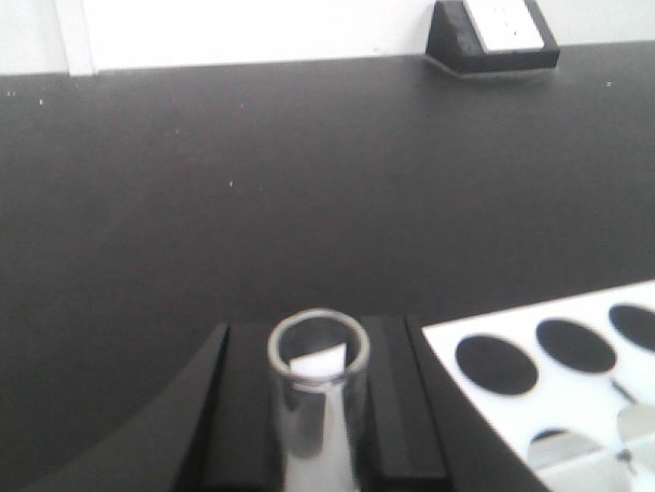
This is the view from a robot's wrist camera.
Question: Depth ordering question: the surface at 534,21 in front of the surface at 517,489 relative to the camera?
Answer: no

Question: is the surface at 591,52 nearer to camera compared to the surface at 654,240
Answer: no

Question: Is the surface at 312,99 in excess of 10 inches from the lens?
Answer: yes

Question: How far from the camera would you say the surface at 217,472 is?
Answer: ~3 inches

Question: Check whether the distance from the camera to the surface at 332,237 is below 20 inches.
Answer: yes

